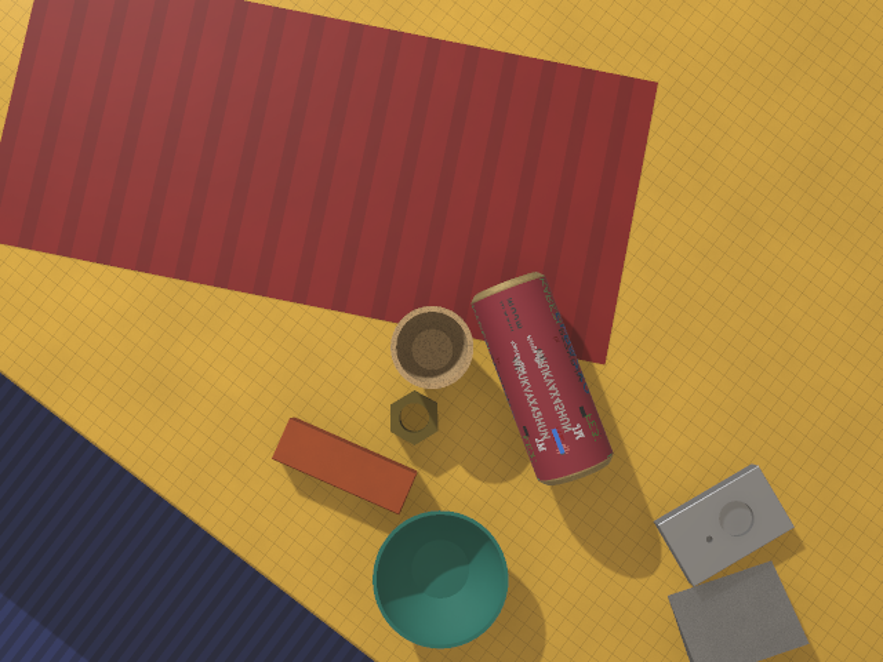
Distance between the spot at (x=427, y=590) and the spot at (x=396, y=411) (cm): 12.6 cm
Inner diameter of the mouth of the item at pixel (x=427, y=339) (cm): 4.6 cm
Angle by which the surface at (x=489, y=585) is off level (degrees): 48 degrees
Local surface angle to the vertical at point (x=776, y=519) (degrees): 90 degrees
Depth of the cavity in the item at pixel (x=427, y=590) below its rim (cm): 2.6 cm
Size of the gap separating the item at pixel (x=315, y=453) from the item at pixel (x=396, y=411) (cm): 1.7 cm
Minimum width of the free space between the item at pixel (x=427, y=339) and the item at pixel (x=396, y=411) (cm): 1.0 cm
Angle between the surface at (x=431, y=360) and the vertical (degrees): 89 degrees
